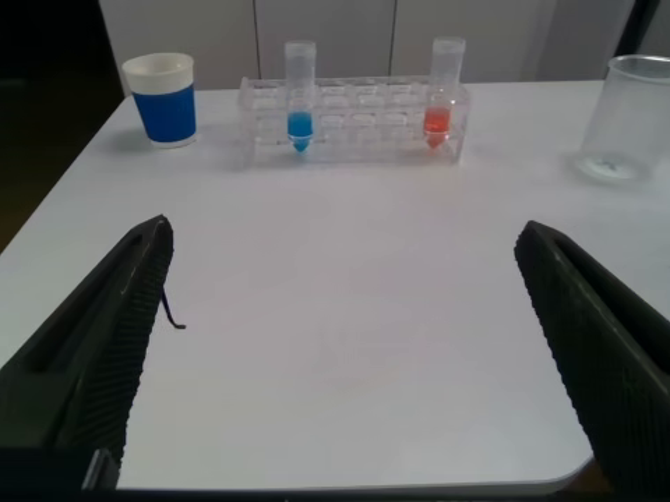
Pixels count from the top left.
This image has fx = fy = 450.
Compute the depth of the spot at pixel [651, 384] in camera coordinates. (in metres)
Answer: 0.074 metres, roughly.
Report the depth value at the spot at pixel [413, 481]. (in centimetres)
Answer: Looks like 24.1 centimetres.
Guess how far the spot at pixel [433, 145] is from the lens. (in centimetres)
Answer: Roughly 50.2 centimetres from the viewpoint.
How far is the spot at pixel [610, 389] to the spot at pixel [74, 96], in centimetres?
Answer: They're about 317.8 centimetres apart.
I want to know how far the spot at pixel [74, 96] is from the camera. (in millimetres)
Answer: About 2627 millimetres.
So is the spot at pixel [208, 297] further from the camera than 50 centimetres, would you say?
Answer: No.
